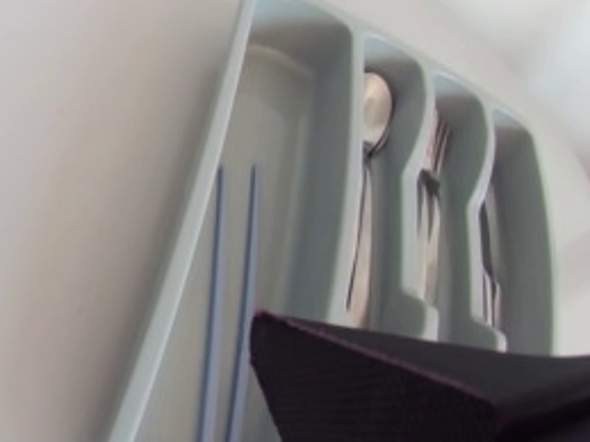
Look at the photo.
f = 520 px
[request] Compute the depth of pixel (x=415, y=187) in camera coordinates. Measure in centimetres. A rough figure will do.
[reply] I'd say 36 centimetres.
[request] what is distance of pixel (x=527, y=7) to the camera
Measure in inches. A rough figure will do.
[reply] Pixel (x=527, y=7) sits about 24 inches away.
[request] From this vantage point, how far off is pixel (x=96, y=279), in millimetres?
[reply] I'd estimate 252 millimetres.
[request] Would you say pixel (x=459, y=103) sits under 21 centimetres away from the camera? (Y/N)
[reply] N
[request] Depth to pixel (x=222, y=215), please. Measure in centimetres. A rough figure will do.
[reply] Maybe 30 centimetres.
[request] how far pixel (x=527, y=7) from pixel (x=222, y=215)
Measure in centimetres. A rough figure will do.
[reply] ~55 centimetres
